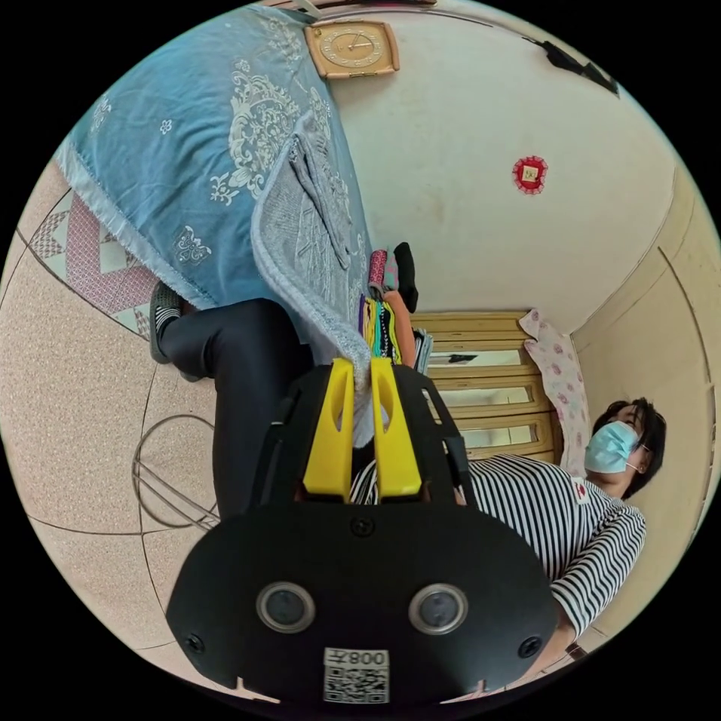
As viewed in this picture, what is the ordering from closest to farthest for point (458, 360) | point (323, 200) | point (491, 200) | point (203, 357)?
point (203, 357), point (323, 200), point (491, 200), point (458, 360)

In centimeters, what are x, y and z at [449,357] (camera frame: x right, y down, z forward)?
(95.8, -3.9, 214.7)

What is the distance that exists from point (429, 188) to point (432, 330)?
146.6 centimetres

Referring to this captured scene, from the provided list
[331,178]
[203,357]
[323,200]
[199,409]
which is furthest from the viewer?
[199,409]

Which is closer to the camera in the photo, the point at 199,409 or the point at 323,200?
the point at 323,200

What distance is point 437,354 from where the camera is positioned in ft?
7.180

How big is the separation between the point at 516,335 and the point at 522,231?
1.180m

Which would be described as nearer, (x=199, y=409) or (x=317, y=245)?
(x=317, y=245)

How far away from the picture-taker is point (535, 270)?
1.545 meters

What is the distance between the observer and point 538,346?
6.091 feet

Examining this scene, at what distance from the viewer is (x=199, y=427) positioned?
74.0cm

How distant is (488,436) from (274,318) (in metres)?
2.165

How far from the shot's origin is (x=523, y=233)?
4.058 feet

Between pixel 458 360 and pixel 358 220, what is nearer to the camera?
pixel 358 220

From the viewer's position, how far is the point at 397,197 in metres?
1.187

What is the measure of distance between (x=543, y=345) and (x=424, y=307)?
4.872 ft

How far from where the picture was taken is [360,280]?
1.162 m

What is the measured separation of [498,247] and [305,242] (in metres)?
1.776

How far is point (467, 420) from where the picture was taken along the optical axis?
1.879m

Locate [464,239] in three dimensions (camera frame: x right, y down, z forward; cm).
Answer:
(84.4, -99.2, 144.3)

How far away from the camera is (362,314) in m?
1.103

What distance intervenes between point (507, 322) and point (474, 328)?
0.445 m

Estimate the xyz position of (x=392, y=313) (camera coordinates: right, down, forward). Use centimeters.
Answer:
(17.3, -25.5, 112.0)
